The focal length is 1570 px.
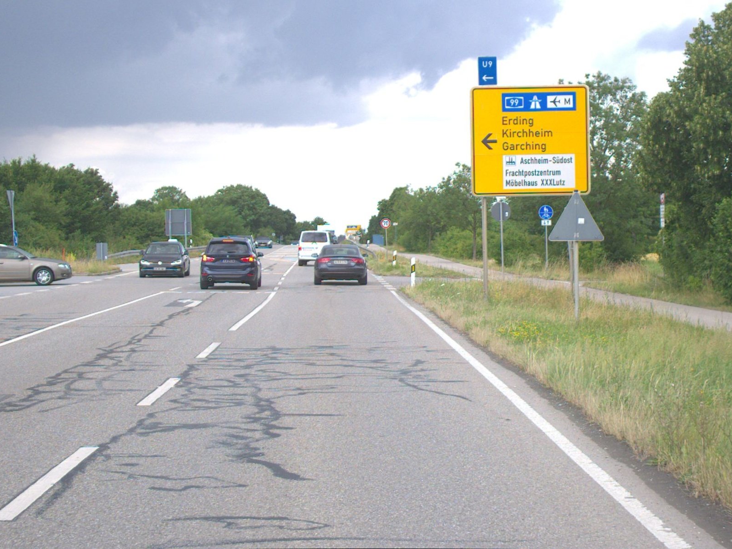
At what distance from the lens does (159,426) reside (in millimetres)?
12739

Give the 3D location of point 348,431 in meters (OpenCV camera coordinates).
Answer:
(-0.13, 1.23, 12.33)

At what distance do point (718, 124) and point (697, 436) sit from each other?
105 feet

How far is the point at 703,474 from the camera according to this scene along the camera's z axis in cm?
961

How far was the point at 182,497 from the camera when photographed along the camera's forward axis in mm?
9153

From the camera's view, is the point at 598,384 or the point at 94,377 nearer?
the point at 598,384

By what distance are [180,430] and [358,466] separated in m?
2.47

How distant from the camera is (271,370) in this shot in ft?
59.4

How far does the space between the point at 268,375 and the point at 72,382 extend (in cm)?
223

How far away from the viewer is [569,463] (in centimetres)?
1067

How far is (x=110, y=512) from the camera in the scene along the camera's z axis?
28.5 feet

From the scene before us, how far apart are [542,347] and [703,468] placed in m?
8.75

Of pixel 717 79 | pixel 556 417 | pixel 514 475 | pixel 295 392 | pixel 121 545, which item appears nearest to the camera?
pixel 121 545

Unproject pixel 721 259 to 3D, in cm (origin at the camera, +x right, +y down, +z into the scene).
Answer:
(1003, -42, 4427)

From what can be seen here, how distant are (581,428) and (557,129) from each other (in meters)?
22.3

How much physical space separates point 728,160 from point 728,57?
2815 millimetres

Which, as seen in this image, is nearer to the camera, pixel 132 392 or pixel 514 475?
pixel 514 475

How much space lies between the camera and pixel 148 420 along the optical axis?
13.1 metres

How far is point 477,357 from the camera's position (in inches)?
780

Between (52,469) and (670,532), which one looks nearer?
(670,532)

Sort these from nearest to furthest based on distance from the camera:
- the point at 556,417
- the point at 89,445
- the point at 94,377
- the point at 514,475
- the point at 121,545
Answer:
the point at 121,545 → the point at 514,475 → the point at 89,445 → the point at 556,417 → the point at 94,377

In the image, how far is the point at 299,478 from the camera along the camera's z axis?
32.9ft

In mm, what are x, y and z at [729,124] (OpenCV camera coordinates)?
(9607, -3934, 41441)
